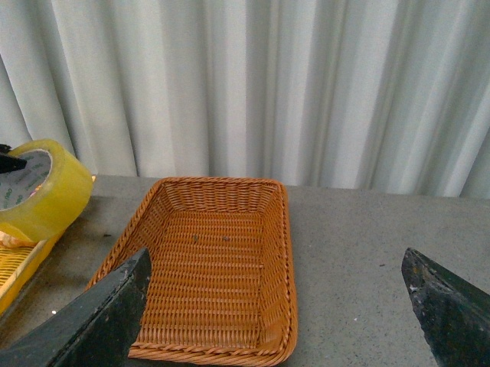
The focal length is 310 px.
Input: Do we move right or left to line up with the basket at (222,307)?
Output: Left
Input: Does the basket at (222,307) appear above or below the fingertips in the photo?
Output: Below
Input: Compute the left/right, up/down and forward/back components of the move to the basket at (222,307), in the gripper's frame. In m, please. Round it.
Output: 0.04 meters left, 0.26 meters down and 0.19 meters forward
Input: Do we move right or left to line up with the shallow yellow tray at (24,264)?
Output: Left
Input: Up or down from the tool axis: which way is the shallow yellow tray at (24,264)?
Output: Down
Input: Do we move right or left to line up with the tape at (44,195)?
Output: Left
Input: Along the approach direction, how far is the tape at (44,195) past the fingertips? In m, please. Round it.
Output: Approximately 0.24 meters
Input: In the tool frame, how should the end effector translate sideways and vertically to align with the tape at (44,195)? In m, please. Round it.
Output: 0.25 meters left and 0.12 meters down
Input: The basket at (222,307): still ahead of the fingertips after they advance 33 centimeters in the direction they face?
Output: No
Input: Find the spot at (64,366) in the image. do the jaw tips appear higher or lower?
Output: Higher
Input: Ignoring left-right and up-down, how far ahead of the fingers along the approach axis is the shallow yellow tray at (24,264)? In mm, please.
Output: Approximately 219 millimeters
